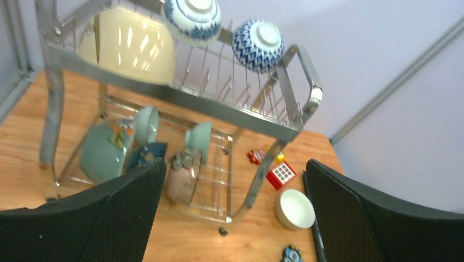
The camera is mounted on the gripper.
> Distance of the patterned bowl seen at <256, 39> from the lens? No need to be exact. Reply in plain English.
From where the picture was taken, the patterned bowl seen at <256, 39> is about 18 inches away.
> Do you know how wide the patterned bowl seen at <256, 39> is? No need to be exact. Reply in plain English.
To grasp the patterned bowl seen at <256, 39>, the gripper must open about 4 inches.
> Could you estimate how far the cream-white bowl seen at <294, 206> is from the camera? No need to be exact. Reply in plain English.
From the lens, the cream-white bowl seen at <294, 206> is about 28 inches away.
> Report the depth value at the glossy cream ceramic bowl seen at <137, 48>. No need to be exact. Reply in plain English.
The glossy cream ceramic bowl seen at <137, 48> appears at a camera distance of 10 inches.
